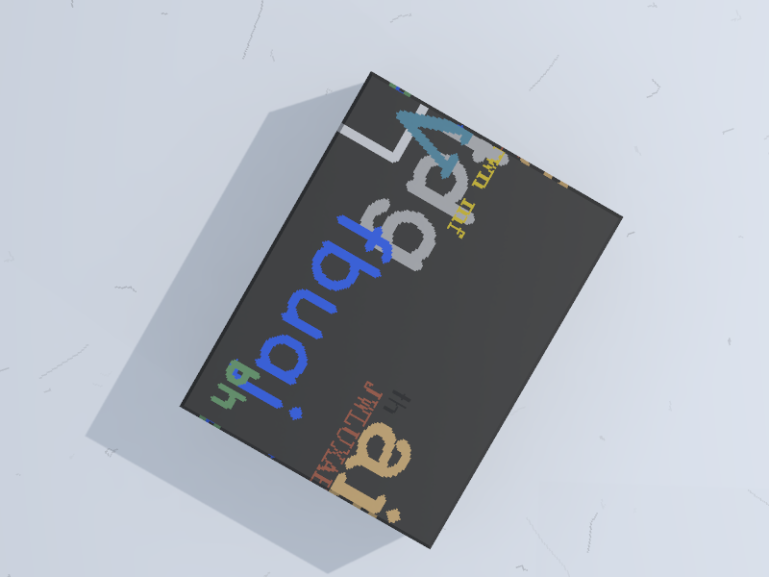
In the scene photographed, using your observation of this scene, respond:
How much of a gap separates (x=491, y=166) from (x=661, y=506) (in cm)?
9.3

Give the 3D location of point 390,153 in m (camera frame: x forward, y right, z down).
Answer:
(0.369, 0.001, -0.029)

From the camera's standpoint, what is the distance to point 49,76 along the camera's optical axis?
1.303ft

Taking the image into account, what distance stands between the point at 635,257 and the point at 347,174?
0.074m

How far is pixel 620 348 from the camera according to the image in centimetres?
40.0

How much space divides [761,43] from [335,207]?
0.107 m

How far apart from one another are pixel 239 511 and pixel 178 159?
8.2cm

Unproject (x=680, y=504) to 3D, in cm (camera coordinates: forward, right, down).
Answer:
(40.2, 6.8, 5.0)

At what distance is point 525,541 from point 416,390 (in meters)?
0.055

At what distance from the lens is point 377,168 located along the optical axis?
0.369m

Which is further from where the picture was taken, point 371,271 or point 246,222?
point 246,222

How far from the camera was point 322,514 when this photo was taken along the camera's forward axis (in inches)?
15.85

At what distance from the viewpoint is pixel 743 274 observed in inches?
15.73

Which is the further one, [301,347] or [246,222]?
[246,222]

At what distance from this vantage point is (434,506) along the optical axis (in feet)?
1.224

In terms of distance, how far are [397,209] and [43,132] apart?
87 millimetres

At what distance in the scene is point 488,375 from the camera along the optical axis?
372 millimetres

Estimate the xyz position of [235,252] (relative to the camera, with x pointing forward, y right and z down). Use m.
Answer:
(0.399, -0.034, -0.008)

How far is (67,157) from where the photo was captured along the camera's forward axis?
0.398 m

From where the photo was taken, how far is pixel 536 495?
0.402 meters
